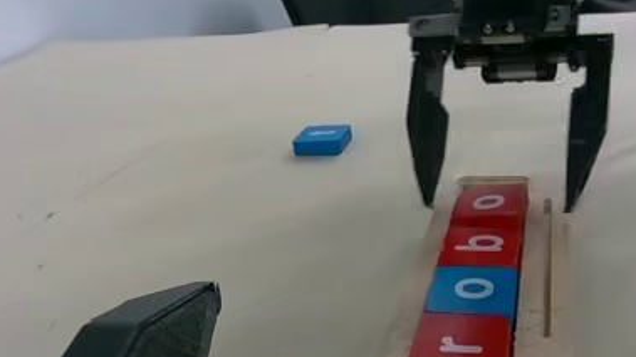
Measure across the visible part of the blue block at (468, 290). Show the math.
Physical size ≈ 3.2 cm
Edges: (432, 288), (516, 293)
Size in pixels = √((516 − 432)² + (293 − 288)²) = 84 px
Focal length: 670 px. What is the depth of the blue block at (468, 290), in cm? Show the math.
Depth = focal length × physical size ÷ size in pixels = 670 × 3.2 ÷ 84 = 25.5 cm
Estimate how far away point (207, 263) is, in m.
0.33
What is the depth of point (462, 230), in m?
0.30
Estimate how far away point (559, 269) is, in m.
0.28
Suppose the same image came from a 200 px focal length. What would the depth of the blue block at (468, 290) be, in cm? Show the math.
Depth = focal length × physical size ÷ size in pixels = 200 × 3.2 ÷ 84 = 7.6 cm
